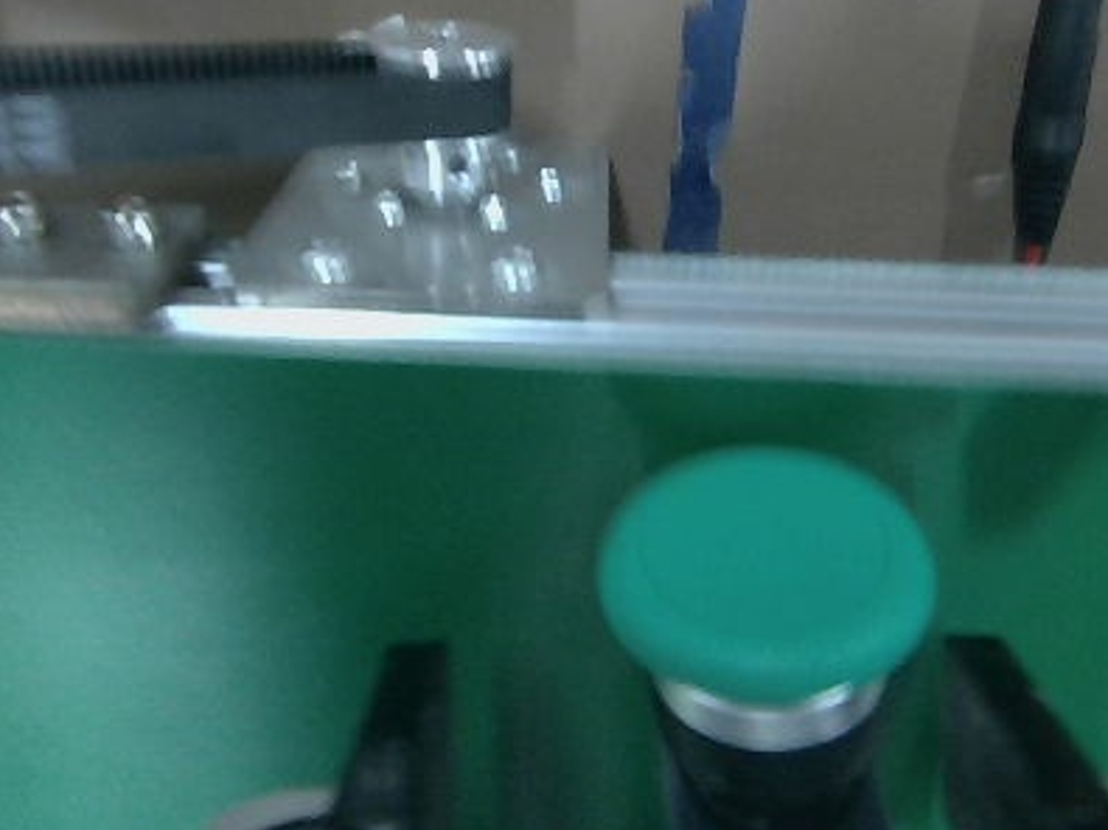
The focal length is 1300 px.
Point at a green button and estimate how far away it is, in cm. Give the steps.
Position in the image: (764, 573)
Edge pixels: (598, 574), (932, 574)
Size in pixels = 932 − 598 = 334 px
Actual size ≈ 4.2 cm
Distance = focal length × actual size / size in pixels = 1300 × 4.2 / 334 = 16.3 cm
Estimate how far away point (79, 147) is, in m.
0.182
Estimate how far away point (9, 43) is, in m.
0.236
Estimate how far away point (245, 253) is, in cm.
18.6
